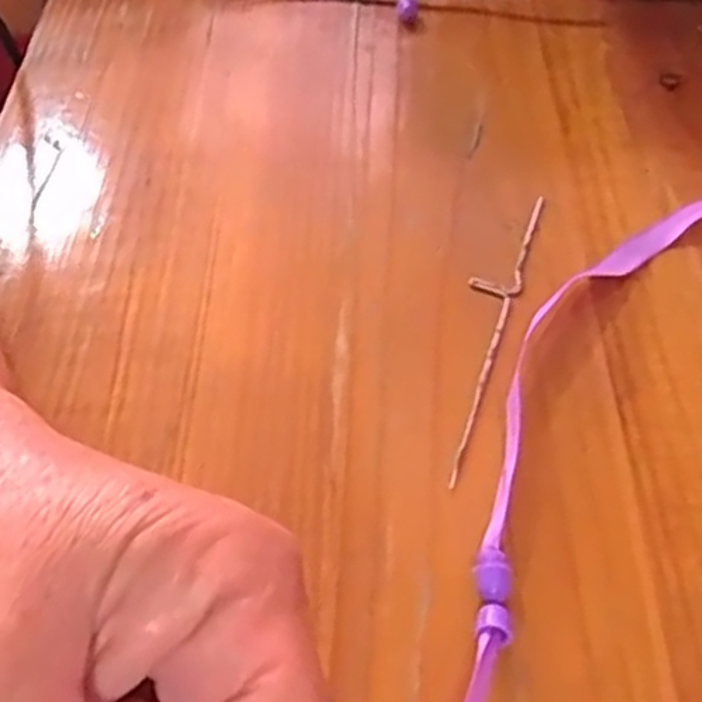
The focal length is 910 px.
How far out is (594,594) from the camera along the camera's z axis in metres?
0.245

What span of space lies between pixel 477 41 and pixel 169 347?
0.674 feet

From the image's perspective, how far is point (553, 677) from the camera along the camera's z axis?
0.761 ft

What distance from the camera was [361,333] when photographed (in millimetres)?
292

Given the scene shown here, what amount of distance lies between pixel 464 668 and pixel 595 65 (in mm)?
261

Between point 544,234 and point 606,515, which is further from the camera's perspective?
point 544,234

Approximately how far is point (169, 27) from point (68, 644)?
1.034 feet

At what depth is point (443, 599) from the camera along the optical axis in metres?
0.241

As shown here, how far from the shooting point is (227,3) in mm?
401

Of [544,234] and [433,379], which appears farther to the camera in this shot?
[544,234]

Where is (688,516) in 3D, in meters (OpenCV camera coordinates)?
(0.091, 0.044, 0.261)

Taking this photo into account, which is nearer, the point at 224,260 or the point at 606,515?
the point at 606,515

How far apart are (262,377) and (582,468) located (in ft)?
0.319

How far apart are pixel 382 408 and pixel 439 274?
5.8 centimetres

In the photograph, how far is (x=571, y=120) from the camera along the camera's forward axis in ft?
1.198

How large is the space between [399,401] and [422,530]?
0.042m

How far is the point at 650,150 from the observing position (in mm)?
353

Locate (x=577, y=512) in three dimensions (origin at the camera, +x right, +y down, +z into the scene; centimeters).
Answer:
(6.1, 4.3, 25.9)

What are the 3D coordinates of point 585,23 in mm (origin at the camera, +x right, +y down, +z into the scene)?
(103, -146, 402)

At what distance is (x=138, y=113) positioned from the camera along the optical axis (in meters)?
0.356

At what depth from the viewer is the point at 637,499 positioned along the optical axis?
0.262 m
